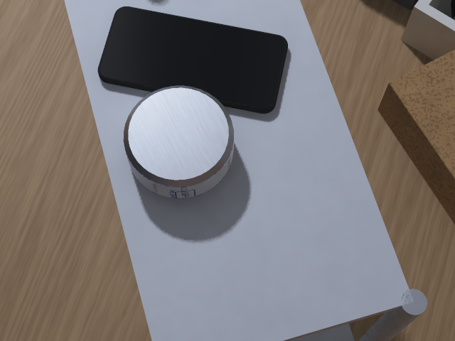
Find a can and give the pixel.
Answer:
[179,141]

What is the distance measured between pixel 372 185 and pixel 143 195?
0.38 m

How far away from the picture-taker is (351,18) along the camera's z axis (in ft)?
3.33

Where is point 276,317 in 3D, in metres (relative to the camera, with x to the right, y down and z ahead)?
(0.037, 0.109, 0.608)

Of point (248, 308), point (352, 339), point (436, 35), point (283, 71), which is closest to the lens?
point (248, 308)

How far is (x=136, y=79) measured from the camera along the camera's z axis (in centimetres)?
66.9

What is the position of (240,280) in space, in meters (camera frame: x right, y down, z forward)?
(0.010, 0.083, 0.617)

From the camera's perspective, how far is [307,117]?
0.67 m

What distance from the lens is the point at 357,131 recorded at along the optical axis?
96.1 cm

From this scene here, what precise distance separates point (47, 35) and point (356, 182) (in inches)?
20.23

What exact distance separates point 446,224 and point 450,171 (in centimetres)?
8.1

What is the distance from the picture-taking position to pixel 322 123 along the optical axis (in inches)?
26.17

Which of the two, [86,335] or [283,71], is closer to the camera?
[283,71]

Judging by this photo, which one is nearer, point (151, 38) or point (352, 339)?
point (151, 38)

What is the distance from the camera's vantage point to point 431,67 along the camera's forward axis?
2.992 ft

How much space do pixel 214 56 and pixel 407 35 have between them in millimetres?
394

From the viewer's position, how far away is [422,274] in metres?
0.90

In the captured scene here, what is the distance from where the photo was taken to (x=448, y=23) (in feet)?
3.05
